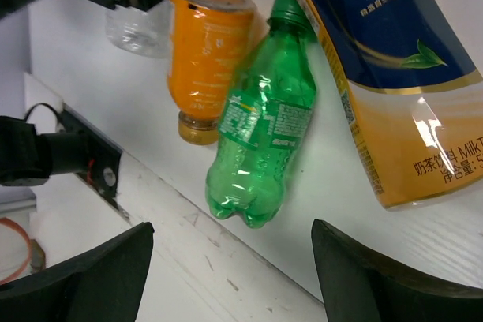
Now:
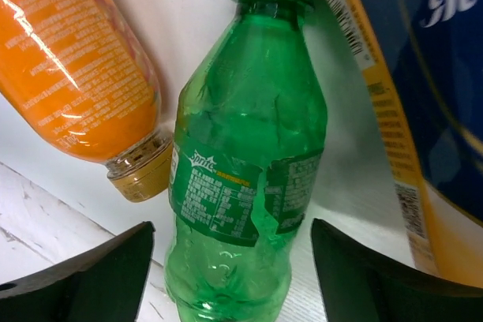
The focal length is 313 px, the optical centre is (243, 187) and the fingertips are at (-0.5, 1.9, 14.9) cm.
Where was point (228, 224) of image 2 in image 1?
[242, 133]
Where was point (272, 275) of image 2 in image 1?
[269, 180]
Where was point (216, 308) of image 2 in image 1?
[231, 201]
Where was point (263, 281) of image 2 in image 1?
[264, 182]
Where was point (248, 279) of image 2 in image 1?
[254, 178]
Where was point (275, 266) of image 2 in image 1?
[273, 173]
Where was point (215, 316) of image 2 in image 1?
[229, 206]
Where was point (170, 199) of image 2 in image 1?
[217, 128]
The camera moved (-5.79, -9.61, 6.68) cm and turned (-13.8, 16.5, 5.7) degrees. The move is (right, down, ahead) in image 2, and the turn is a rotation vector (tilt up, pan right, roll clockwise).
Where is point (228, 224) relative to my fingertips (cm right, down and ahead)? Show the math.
Same point in image 1: (242, 133)
Lens distortion: small
Without the rotation = (242, 133) rotated by (13.8, -16.5, -5.7) degrees = (135, 50)
Disparity in y = 50 - 224 = -174 px
Pixels from centre = 50 - 187 = -137 px
Depth = (focal length · move down - pixels from centre · move ahead) / disparity = (313 · (-9.61) - (-137) · 6.68) / (-174) = (-3007.93 - (-915.16)) / (-174) = -2092.77 / (-174) = 12.0 cm
Right of the camera = (x - centre x) · depth / focal length = (228 - 243) · 12.0 / 313 = -0.6 cm
Down from the camera = (y - centre y) · depth / focal length = (224 - 187) · 12.0 / 313 = 1.4 cm
Offset = (right, down, depth) - fingertips = (-0.6, 1.4, 12.0) - (-0.5, 1.9, 14.9) = (-0.1, -0.5, -2.9) cm
Would closing now pinch that exact spot? no
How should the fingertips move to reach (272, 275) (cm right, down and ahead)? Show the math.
Same point in image 1: (269, 180)
Lens distortion: small
Without the rotation = (269, 180) rotated by (13.8, -16.5, -5.7) degrees = (172, 103)
Disparity in y = 103 - 275 = -172 px
Pixels from centre = 103 - 187 = -84 px
Depth = (focal length · move down - pixels from centre · move ahead) / disparity = (313 · (-9.61) - (-84) · 6.68) / (-172) = (-3007.93 - (-561.12)) / (-172) = -2446.81 / (-172) = 14.2 cm
Right of the camera = (x - centre x) · depth / focal length = (272 - 243) · 14.2 / 313 = 1.3 cm
Down from the camera = (y - centre y) · depth / focal length = (275 - 187) · 14.2 / 313 = 4.0 cm
Offset = (right, down, depth) - fingertips = (1.3, 4.0, 14.2) - (-0.5, 1.9, 14.9) = (1.8, 2.1, -0.7) cm
Would closing now pinch that exact spot? yes
